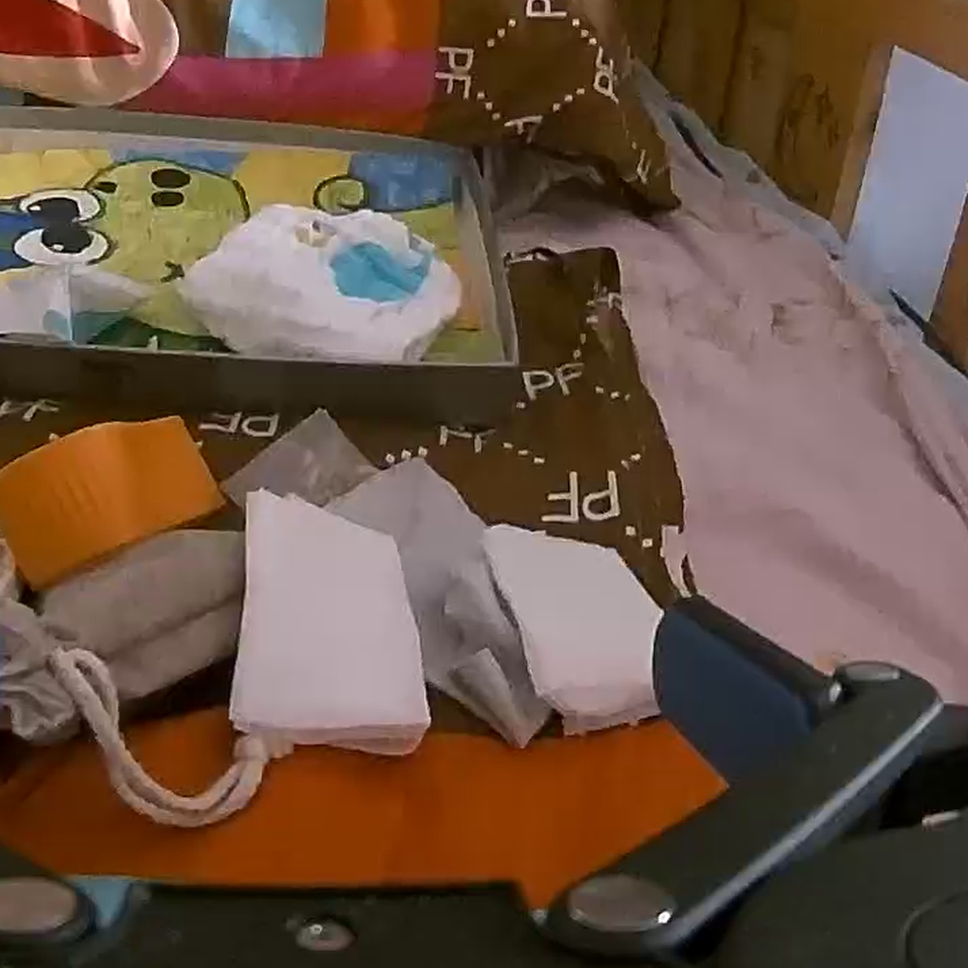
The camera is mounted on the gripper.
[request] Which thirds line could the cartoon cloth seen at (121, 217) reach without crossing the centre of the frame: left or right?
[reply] Left.
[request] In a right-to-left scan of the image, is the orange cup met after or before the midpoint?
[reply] After.
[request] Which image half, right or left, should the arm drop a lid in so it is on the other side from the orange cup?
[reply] Right.
